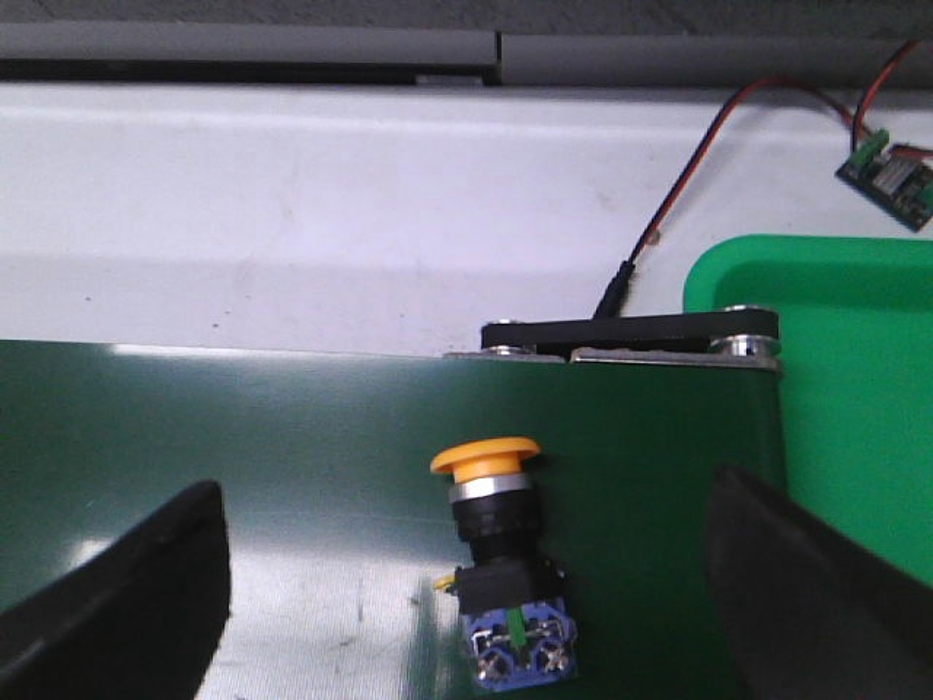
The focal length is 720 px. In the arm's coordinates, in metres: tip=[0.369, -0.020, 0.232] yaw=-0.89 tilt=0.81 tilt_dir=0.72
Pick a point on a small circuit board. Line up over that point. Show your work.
Small circuit board: at (895, 181)
Spot straight below the gripper: (497, 602)
Error right in the picture ≈ 0.203 m
Error up in the picture ≈ 0.198 m
Picture right, in the arm's axes = (cos(yaw), sin(yaw)) = (cos(-0.89), sin(-0.89)) = (0.629, -0.777)
Picture up, in the arm's axes = (-sin(yaw), cos(yaw)) = (0.777, 0.629)
Move = error right × picture right + error up × picture up = 0.203 × (0.629, -0.777) + 0.198 × (0.777, 0.629) = (0.282, -0.033) m
Target = tip + move = (0.369, -0.020) + (0.282, -0.033) = (0.651, -0.053) m
Length of the move = √(0.282² + (-0.033)²) = 0.284 m
Lined up before the move (within 0.02 m)? 0.284 ≥ 0.02, so no
